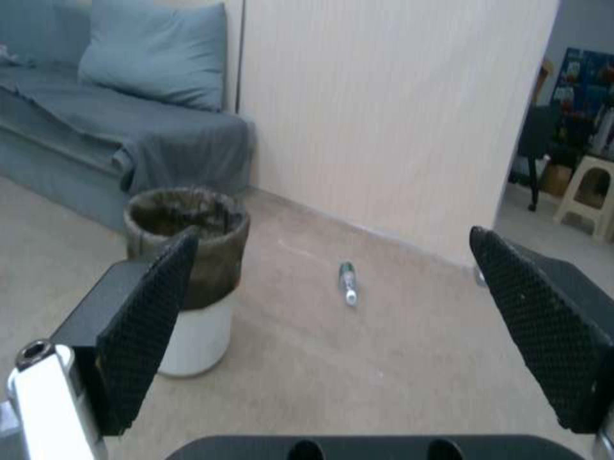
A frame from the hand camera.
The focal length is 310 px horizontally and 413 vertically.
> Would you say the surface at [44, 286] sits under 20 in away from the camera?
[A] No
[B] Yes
[A]
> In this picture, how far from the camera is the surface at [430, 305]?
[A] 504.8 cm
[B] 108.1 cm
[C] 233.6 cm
[B]
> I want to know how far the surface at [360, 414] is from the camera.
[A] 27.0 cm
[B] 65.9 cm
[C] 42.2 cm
[B]
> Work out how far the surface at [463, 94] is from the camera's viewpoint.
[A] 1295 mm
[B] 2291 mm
[A]
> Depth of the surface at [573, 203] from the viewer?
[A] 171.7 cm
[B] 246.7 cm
[B]
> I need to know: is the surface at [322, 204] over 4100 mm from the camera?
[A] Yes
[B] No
[B]
